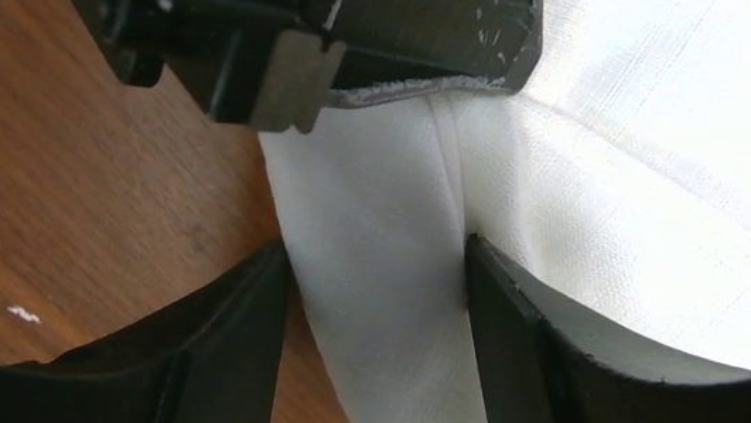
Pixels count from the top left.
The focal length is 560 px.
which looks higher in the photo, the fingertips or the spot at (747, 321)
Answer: the fingertips
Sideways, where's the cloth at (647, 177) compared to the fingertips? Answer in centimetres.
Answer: right: 7.3cm
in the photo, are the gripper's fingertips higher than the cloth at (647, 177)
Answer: no
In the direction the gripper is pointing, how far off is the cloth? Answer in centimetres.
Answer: approx. 1.5cm
